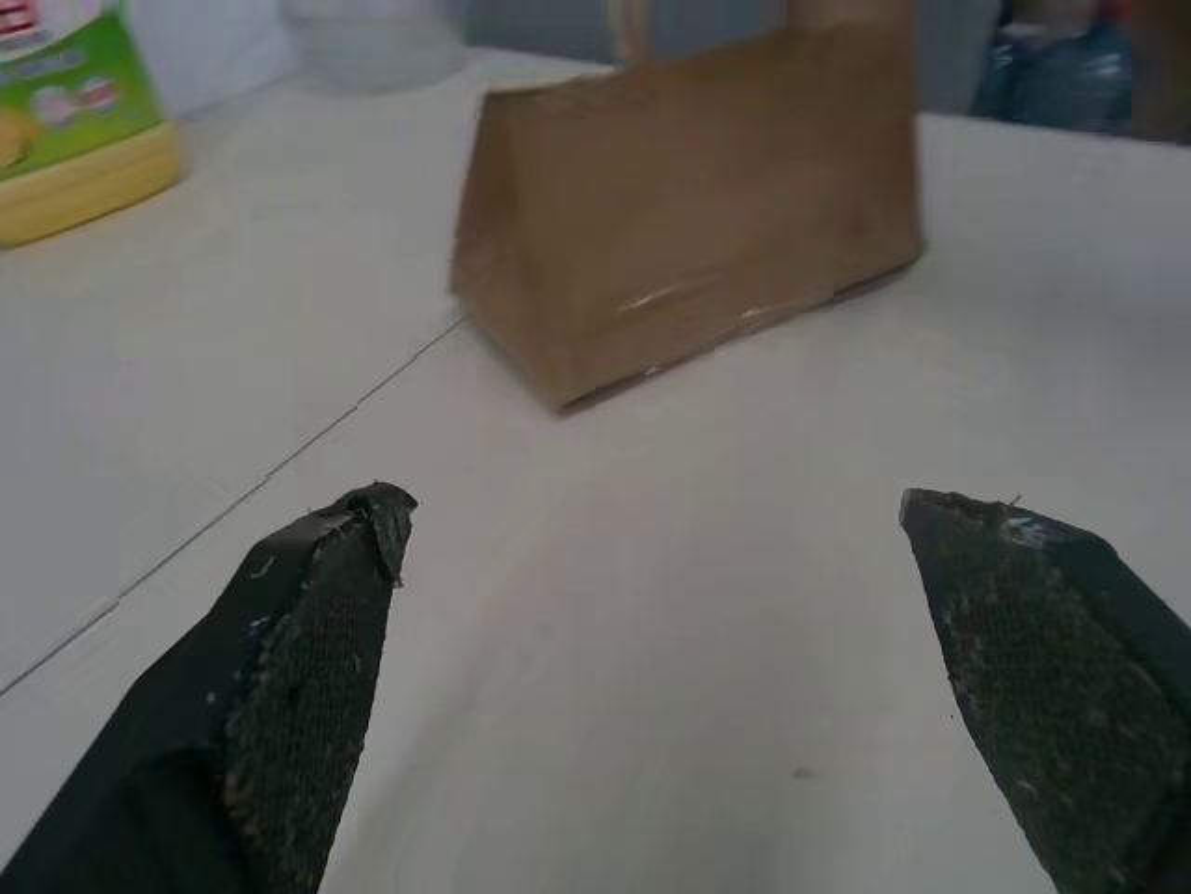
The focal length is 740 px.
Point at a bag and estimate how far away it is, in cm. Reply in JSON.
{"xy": [659, 209], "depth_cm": 27.9}
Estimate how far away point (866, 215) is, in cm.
32.8
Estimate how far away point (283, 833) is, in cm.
6.4
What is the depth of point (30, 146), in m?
0.42
